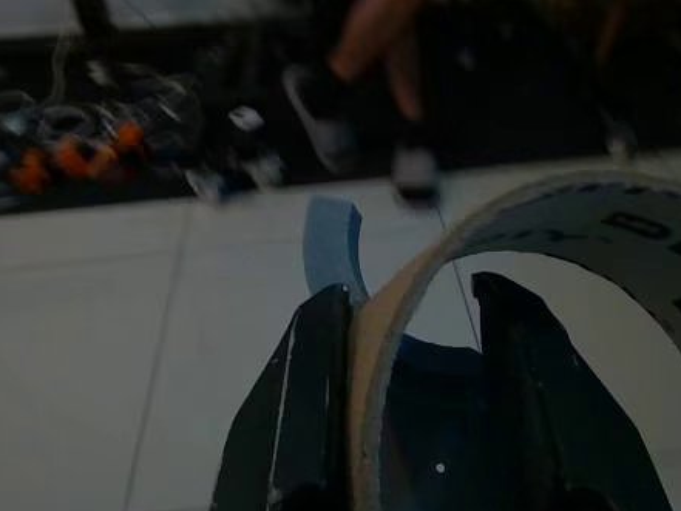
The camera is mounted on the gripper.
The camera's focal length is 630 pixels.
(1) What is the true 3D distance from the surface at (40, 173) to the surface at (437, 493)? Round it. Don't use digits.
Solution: Sixty inches.
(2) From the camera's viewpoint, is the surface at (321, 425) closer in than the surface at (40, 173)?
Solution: Yes.
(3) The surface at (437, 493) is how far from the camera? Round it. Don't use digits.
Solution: Four inches.
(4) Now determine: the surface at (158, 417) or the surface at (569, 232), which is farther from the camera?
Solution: The surface at (158, 417).
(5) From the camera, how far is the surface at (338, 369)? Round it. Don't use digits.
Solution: Three inches.
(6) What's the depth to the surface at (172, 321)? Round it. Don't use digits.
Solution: Forty-six inches.
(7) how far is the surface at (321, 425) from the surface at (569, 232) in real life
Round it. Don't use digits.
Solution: Two inches.
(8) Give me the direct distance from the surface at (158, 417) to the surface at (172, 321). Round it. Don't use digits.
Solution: Eight inches.
